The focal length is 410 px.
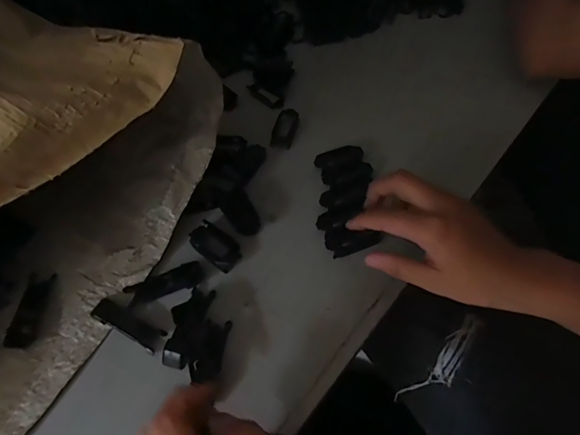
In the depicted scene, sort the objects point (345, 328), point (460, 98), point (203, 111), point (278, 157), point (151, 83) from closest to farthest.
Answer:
1. point (151, 83)
2. point (345, 328)
3. point (203, 111)
4. point (278, 157)
5. point (460, 98)

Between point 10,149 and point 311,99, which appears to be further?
point 311,99

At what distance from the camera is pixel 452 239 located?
0.29 metres

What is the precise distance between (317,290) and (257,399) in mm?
99

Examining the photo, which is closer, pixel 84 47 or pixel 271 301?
pixel 84 47

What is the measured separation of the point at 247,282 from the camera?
365 millimetres

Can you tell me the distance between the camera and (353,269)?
1.165 feet

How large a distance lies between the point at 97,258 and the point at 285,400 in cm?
20.7

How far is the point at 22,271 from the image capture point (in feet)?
1.23

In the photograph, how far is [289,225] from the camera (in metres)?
0.39

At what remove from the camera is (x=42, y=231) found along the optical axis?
1.283 feet

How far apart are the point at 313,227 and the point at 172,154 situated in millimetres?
151

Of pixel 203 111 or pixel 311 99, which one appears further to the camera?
pixel 311 99

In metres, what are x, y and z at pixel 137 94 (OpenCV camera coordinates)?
(-0.102, -0.082, 0.278)

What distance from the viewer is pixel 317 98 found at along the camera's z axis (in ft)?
1.59

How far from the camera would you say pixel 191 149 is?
1.276ft

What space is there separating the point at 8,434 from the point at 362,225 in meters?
0.31

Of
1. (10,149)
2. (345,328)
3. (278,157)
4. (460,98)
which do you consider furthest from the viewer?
(460,98)

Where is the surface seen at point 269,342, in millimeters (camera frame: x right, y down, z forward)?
(-17, 102, 337)

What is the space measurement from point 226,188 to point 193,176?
0.113 feet

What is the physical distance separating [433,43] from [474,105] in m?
0.12

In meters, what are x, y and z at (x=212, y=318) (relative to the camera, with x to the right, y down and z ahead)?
(-0.064, 0.084, 0.344)

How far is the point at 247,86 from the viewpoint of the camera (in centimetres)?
49.3
